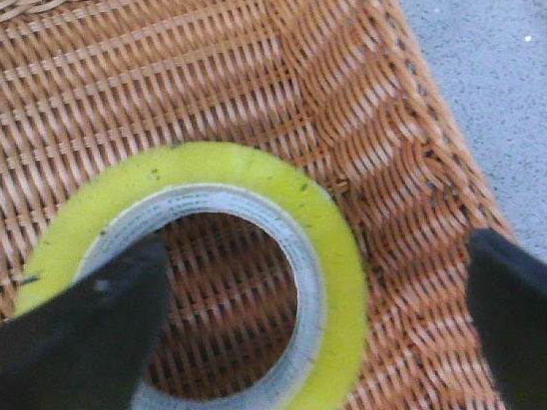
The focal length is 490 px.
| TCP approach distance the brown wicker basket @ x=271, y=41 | 0.163 m |
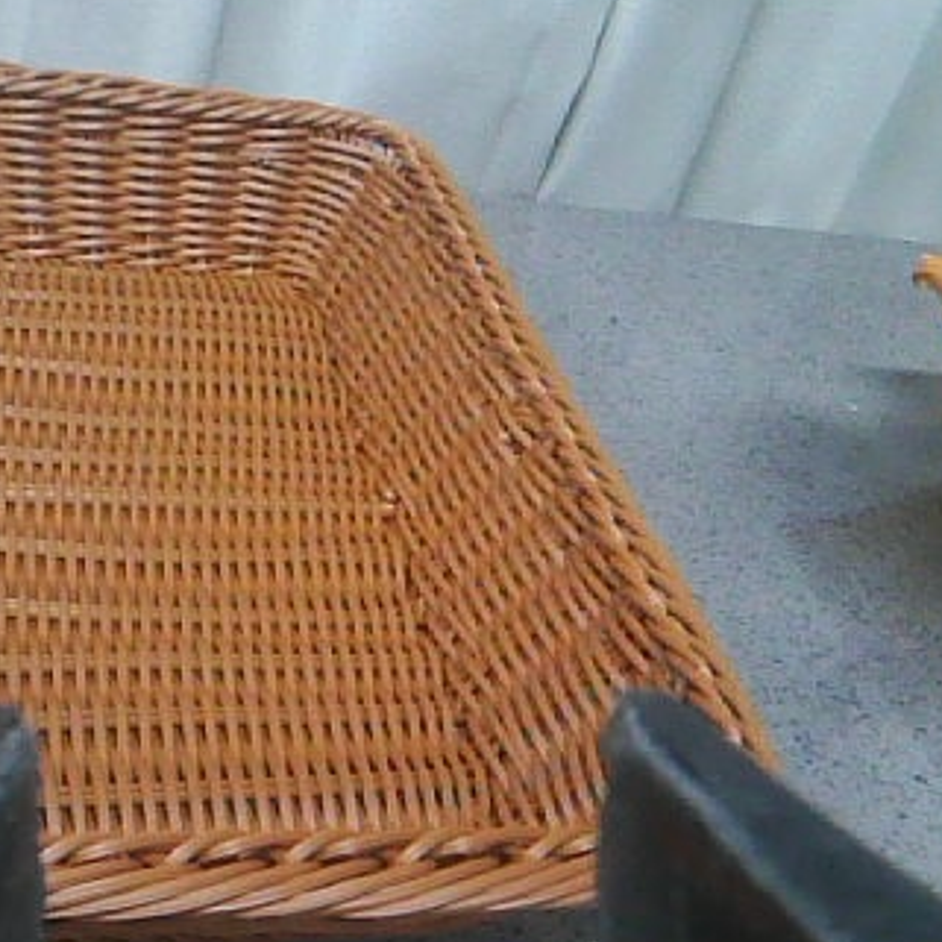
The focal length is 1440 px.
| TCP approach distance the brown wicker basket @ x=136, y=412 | 0.326 m |
